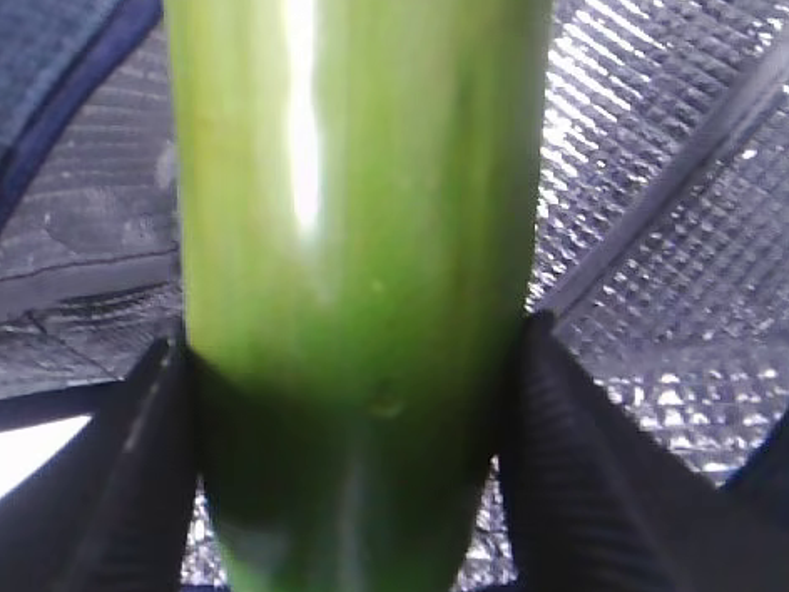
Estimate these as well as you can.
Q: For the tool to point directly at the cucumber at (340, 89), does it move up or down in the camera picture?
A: Up, toward the cucumber at (340, 89).
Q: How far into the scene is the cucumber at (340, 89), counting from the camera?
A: Estimated at 8.7cm.
